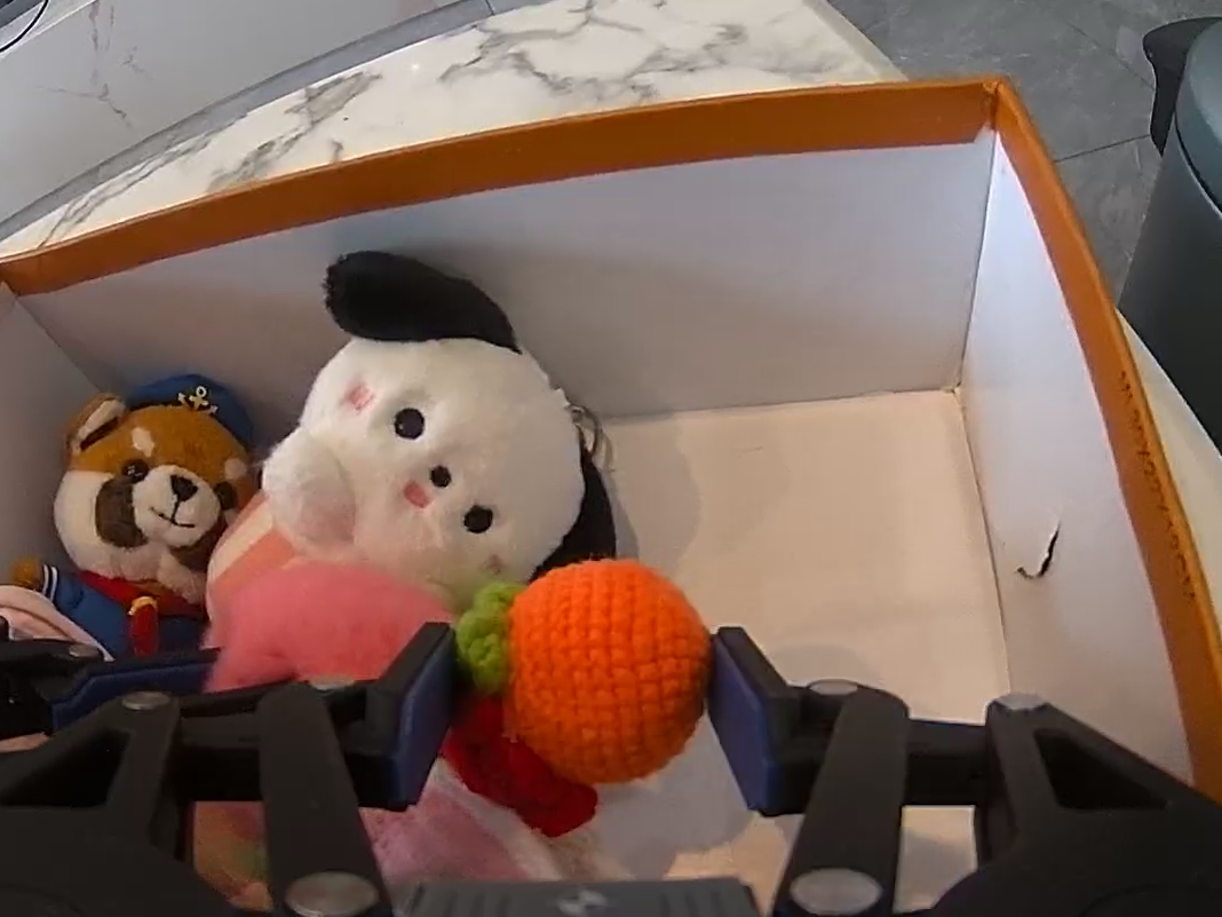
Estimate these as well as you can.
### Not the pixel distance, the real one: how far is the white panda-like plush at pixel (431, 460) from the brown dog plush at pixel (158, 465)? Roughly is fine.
10 centimetres.

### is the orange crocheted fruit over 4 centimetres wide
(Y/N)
N.

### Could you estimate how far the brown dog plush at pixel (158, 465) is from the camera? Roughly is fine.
23 centimetres.

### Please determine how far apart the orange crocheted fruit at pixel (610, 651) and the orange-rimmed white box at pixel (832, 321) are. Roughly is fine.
14 centimetres.

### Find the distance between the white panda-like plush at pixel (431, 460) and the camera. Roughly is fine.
19 centimetres.

